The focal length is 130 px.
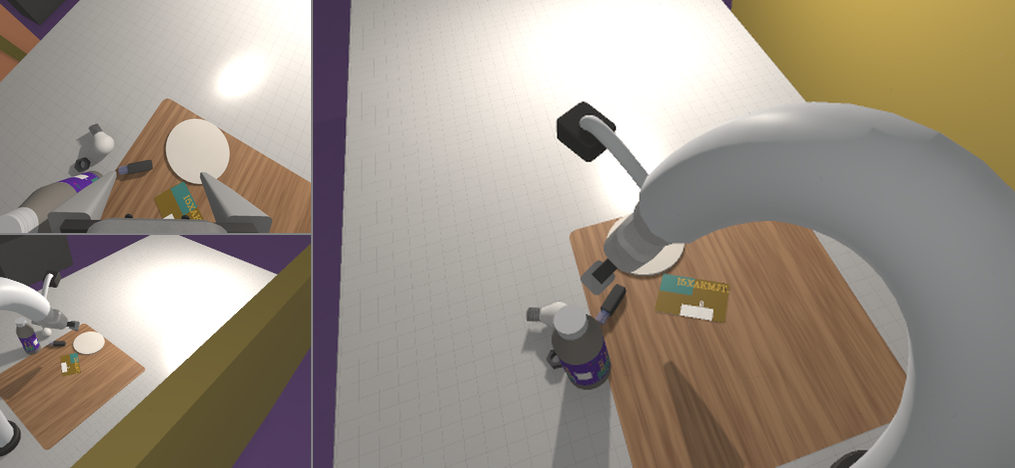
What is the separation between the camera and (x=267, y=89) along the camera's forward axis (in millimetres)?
244

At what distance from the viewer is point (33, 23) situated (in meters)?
1.47

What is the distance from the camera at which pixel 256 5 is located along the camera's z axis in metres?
0.29

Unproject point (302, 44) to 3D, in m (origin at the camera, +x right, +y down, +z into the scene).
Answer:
(0.296, -0.146, 0.265)

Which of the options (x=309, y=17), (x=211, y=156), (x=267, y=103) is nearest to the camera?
(x=211, y=156)

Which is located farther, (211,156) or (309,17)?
(309,17)

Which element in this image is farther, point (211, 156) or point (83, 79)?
point (83, 79)

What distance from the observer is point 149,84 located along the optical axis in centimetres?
25.1

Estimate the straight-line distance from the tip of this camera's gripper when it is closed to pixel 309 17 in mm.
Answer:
447

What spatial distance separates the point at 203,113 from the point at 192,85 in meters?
0.06

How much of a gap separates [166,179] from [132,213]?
0.07 m

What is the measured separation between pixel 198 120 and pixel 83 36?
29.5 centimetres

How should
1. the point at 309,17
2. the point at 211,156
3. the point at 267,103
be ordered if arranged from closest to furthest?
the point at 211,156 → the point at 267,103 → the point at 309,17

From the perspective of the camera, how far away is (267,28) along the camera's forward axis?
0.904 ft

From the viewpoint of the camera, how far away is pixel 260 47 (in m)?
0.27

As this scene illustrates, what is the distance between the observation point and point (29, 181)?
215 mm

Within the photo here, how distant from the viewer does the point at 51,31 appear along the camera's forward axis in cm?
28.6

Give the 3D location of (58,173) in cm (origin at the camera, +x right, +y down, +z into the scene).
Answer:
(-15.9, 9.4, 21.7)

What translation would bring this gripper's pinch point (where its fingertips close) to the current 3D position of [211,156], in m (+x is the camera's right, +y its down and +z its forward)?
(0.089, 0.005, 0.075)

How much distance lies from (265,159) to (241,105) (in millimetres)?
96

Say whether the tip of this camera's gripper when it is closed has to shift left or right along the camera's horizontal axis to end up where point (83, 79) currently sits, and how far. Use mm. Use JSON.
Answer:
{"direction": "left", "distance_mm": 144}

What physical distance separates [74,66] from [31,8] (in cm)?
182.0

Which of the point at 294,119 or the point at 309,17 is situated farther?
the point at 309,17

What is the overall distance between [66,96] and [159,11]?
0.27m

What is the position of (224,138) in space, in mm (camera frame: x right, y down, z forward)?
(116, 37, 220)

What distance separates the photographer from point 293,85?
245 mm
